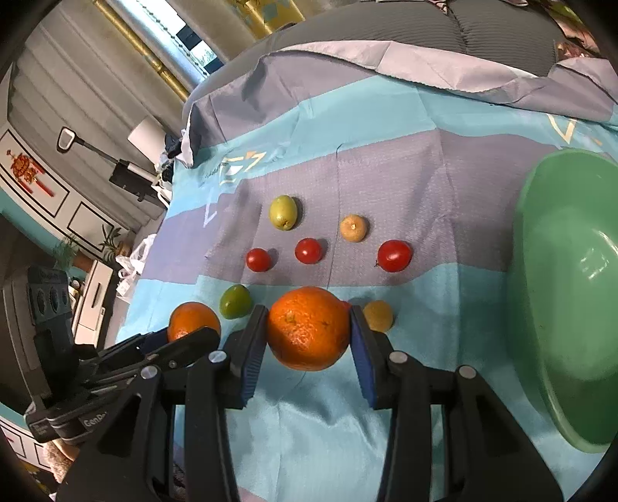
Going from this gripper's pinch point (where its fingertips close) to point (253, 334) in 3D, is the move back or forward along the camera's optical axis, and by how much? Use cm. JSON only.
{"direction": "back", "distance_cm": 3.6}

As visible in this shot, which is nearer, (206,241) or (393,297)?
(393,297)

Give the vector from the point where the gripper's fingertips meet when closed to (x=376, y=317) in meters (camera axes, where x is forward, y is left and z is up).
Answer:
(0.039, -0.048, -0.012)

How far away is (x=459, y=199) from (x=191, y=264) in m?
0.385

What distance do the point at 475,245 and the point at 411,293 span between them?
6.5cm

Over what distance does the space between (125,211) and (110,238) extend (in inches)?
12.66

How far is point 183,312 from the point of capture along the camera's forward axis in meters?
0.146

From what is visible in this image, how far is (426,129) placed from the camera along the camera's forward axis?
0.716 feet

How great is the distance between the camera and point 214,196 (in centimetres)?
43.6

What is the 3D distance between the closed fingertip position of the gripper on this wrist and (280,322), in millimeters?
31

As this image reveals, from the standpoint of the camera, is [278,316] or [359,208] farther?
[359,208]

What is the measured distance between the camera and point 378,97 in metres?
0.351

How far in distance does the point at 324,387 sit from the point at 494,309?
5.60 inches

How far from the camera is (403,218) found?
0.696 feet

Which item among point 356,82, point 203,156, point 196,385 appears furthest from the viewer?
point 203,156

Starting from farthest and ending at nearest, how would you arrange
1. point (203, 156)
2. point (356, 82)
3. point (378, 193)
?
point (203, 156), point (356, 82), point (378, 193)

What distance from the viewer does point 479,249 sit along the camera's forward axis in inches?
5.85

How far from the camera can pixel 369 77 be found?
1.147 feet

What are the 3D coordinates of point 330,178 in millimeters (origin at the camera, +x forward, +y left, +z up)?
(277, -24, 89)

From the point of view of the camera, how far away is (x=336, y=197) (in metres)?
0.270

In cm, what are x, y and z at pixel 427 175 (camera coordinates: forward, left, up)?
(19.8, -11.2, 7.3)

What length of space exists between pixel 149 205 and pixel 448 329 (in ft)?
7.203

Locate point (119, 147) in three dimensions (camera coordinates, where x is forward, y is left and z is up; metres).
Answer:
(1.049, 1.238, 0.678)

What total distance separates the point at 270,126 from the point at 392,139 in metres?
0.351

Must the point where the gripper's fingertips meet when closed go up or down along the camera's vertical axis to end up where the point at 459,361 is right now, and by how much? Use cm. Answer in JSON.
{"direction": "down", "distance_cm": 3.4}

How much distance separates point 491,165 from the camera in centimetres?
17.2

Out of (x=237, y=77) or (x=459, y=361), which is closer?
(x=459, y=361)
